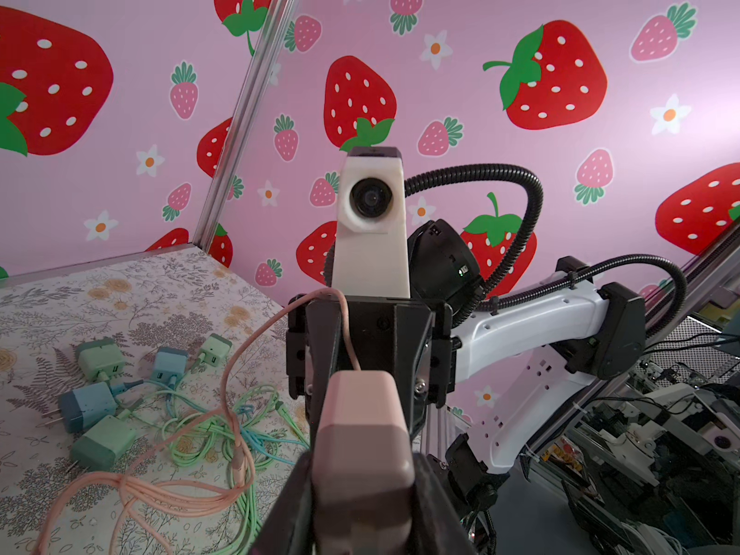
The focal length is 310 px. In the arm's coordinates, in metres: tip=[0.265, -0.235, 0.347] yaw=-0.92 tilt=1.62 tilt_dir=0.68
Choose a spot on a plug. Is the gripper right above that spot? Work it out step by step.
Plug: at (365, 433)
Spot straight below the gripper: (360, 471)
Offset right in the picture ≈ -0.006 m
Offset up in the picture ≈ -0.001 m
Picture right, in the arm's axes = (cos(yaw), sin(yaw)) = (cos(-0.92), sin(-0.92)) = (0.606, -0.796)
Picture up, in the arm's axes = (-sin(yaw), cos(yaw)) = (0.796, 0.606)
Move = offset right × picture right + offset up × picture up = -0.006 × (0.606, -0.796) + (-0.001) × (0.796, 0.606) = (-0.004, 0.004) m
Goal = tip + move = (0.265, -0.235) + (-0.004, 0.004) = (0.261, -0.231) m
Length of the move = √((-0.004)² + 0.004²) = 0.006 m
Lined up (within 0.02 m)? 0.006 < 0.02, so yes
